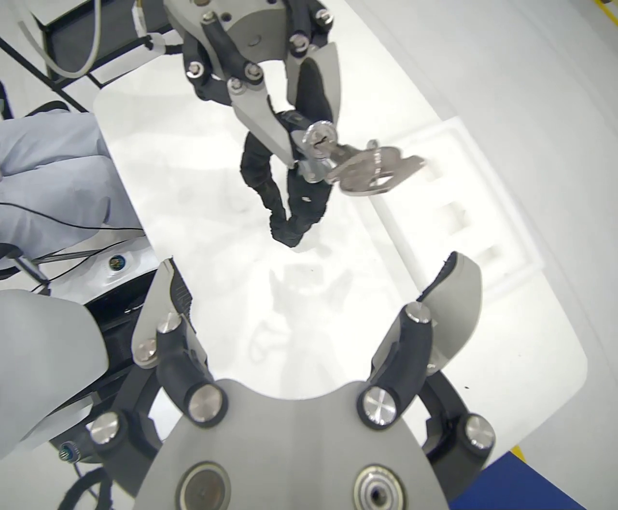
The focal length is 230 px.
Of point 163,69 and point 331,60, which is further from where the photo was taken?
point 163,69

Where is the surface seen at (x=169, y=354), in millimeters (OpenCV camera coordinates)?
(-41, 34, 71)

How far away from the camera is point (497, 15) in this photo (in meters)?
1.245

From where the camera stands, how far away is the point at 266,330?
396 millimetres

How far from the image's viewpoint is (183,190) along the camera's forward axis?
0.429 meters

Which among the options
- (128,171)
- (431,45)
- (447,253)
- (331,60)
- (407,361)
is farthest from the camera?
(431,45)

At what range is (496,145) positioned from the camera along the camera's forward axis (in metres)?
1.103

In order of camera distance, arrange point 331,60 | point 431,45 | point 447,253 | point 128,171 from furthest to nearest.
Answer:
point 431,45
point 128,171
point 447,253
point 331,60

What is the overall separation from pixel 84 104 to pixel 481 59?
2.231 metres

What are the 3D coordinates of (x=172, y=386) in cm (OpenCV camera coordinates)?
(-3.7, 4.0, 6.4)

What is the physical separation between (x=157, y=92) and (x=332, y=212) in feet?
1.432

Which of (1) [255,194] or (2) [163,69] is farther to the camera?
(2) [163,69]

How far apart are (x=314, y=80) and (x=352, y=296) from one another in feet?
1.123

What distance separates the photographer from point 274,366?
1.274ft

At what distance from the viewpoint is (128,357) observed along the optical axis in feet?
2.189

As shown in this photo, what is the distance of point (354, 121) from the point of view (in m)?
0.447

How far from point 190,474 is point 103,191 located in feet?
2.297

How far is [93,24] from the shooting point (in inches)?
29.51

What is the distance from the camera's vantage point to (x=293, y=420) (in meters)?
0.056

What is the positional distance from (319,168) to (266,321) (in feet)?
1.078

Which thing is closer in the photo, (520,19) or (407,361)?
(407,361)

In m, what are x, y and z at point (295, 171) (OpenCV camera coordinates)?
(-0.004, -0.047, 0.146)

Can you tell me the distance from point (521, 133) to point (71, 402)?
190.5 cm
